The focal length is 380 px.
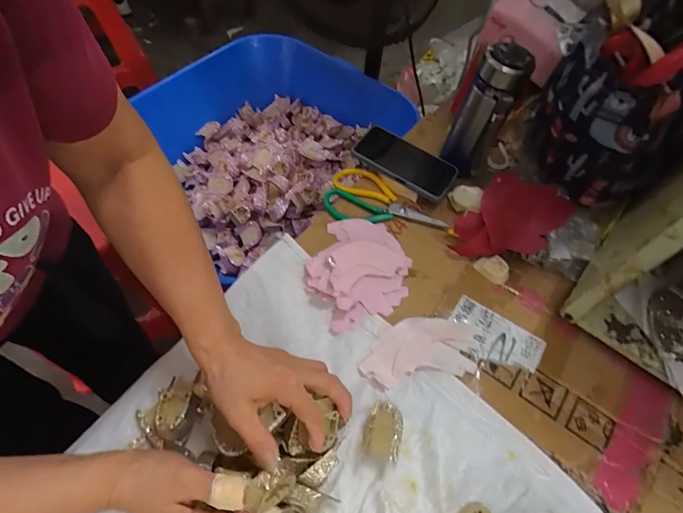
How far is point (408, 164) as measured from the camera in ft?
2.13

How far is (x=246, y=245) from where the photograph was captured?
707mm

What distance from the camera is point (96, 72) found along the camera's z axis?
257mm

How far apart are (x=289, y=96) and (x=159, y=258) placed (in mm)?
785

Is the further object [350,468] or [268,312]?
[268,312]

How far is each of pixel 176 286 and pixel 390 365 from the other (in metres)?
0.27

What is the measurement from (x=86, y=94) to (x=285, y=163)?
1.561 feet

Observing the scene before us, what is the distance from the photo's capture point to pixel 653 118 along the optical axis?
0.38 metres

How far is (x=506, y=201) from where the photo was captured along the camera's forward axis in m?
0.55

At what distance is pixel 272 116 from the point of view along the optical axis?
98.4 cm

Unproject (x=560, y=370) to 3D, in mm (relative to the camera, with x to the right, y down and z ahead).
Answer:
(274, 142, 478)

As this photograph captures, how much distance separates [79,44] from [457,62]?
1267mm

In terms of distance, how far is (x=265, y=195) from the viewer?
700 mm

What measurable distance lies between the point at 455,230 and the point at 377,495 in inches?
14.19

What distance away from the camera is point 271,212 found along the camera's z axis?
0.69 m

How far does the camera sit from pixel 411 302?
525 mm

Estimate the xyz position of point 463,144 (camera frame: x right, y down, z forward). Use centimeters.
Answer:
(18.6, -17.0, 58.3)

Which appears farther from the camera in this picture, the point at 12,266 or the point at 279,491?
the point at 279,491

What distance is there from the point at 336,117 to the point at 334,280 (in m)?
0.60

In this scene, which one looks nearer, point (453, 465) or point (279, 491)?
point (279, 491)

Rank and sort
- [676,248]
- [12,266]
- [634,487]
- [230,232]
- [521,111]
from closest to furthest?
[12,266]
[676,248]
[634,487]
[521,111]
[230,232]

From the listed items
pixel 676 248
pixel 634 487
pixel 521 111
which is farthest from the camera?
pixel 521 111

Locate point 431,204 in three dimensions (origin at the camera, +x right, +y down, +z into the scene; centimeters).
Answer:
(14.7, -8.4, 62.1)
